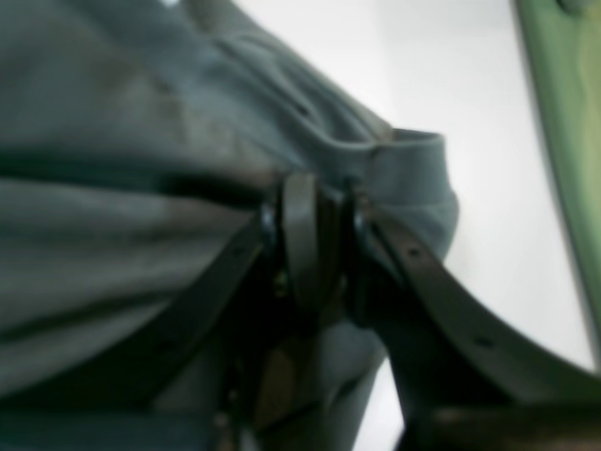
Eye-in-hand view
- Estimate the true distance between the spot at x=300, y=224 and the spot at x=452, y=130. [inches] Leave out the unit.
= 4.0
- The spot at x=300, y=224 is how far from the camera? [inches] Leave out the unit.
= 3.6
- Depth check: is the spot at x=563, y=272 in front of the spot at x=598, y=123 from the camera's point of view?
= yes
- Measure how far the spot at x=542, y=167 and the spot at x=140, y=195 are from each other. [inches] Leave out the unit.
= 7.3
- Which one is less deep in the scene, the spot at x=452, y=130 or the spot at x=140, y=195?
= spot at x=140, y=195
- Compute the depth of the spot at x=542, y=167 in camera coordinates. [inches] Leave out the unit.
= 6.5
- How far does the camera sit from the spot at x=590, y=316? [inches] Leave out the unit.
= 6.0
